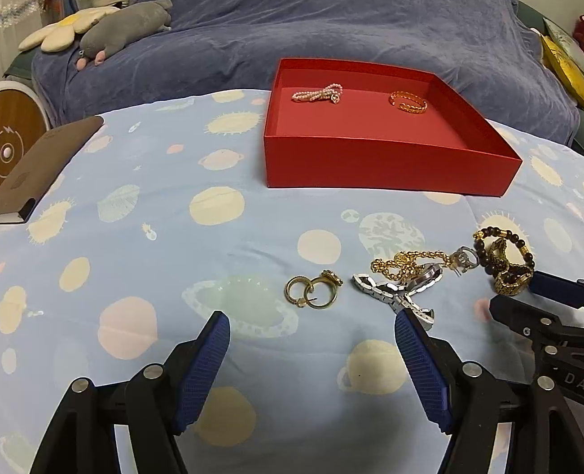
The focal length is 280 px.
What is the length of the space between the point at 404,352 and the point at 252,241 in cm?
12.6

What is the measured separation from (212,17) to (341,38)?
24.57 inches

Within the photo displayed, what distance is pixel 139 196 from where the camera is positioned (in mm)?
226

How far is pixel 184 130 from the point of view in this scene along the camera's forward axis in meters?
0.299

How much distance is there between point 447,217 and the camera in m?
0.211

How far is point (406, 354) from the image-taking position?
10.1cm

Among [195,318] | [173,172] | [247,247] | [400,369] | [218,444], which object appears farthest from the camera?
[173,172]

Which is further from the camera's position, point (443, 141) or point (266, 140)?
point (443, 141)

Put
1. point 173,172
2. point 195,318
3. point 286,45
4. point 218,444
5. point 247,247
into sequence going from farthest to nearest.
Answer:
1. point 286,45
2. point 173,172
3. point 247,247
4. point 195,318
5. point 218,444

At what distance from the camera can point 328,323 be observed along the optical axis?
156 mm

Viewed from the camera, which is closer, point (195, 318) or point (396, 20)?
point (195, 318)

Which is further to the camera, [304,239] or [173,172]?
[173,172]

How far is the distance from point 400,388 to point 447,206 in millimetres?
165

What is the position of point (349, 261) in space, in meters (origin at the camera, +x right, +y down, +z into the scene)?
(0.038, 0.016, 0.183)

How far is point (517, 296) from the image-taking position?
159 mm

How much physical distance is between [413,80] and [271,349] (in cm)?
42.0

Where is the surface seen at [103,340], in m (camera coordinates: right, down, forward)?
(-0.126, 0.066, 0.142)

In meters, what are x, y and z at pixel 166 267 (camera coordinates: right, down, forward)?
(-0.088, 0.020, 0.180)

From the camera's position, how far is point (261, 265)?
181mm

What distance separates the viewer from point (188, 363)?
8.0 centimetres

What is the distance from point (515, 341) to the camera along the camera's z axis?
136 mm

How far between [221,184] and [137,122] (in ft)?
0.712

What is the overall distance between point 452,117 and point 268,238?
0.308 metres
